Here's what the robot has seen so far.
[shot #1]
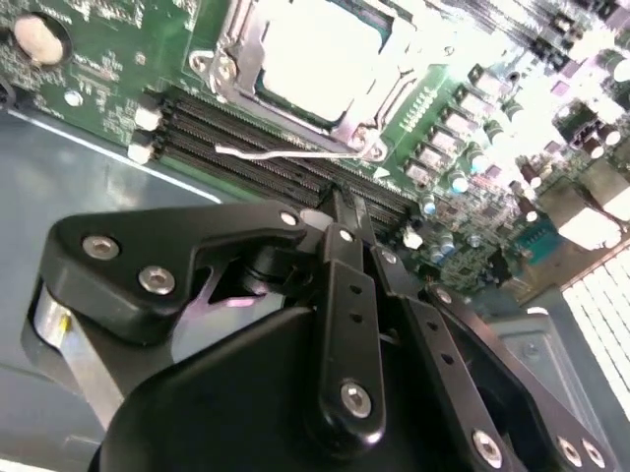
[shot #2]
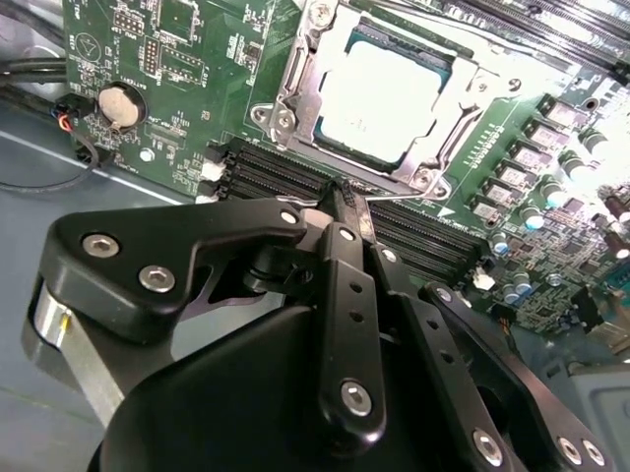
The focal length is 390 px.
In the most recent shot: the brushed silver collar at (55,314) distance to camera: 2.9 in
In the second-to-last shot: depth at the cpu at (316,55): 6.5 in
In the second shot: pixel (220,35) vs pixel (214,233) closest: Pixel (214,233)
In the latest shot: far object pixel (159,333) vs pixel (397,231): Pixel (397,231)
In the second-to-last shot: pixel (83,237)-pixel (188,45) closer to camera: Pixel (83,237)
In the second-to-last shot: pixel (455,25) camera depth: 6.2 in
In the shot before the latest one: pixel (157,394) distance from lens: 2.3 in
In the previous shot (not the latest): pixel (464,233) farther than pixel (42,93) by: 1.5 in
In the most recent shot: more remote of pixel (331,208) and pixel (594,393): Pixel (594,393)
